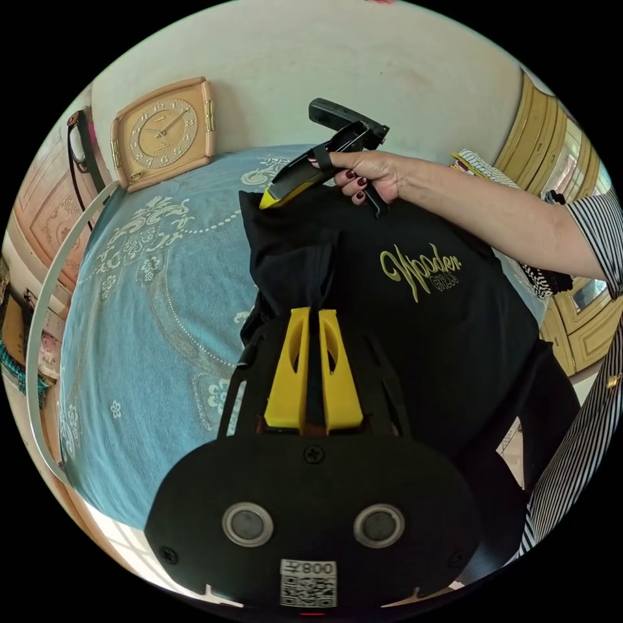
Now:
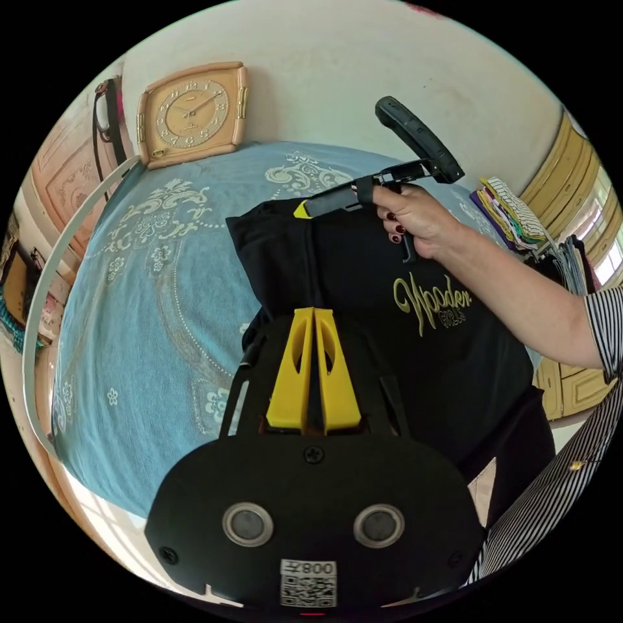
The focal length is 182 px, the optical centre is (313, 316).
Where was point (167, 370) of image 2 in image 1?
[167, 371]
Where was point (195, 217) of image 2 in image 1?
[179, 227]
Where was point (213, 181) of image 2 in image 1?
[192, 193]
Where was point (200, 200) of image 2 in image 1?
[182, 211]
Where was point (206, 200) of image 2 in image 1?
[187, 210]
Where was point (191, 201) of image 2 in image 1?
[173, 214]
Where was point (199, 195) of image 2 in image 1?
[181, 207]
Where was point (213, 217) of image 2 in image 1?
[197, 224]
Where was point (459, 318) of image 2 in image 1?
[451, 281]
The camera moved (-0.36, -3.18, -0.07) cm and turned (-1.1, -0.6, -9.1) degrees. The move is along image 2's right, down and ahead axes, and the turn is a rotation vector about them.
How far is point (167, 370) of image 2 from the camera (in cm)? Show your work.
In image 1: (167, 371)
Lens distortion: too large to triangulate
Depth ≈ 17.2 cm
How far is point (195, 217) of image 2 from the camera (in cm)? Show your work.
In image 1: (179, 227)
Lens distortion: too large to triangulate
Depth ≈ 28.0 cm
